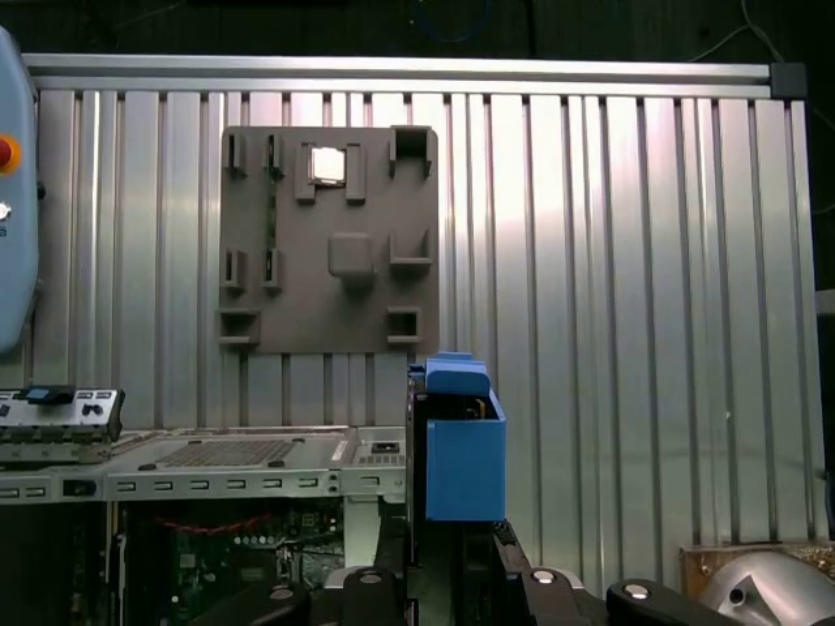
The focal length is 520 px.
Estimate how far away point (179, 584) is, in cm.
45.5
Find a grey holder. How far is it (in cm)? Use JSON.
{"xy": [329, 209], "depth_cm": 49.0}
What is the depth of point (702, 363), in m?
0.509
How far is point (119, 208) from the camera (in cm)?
48.7
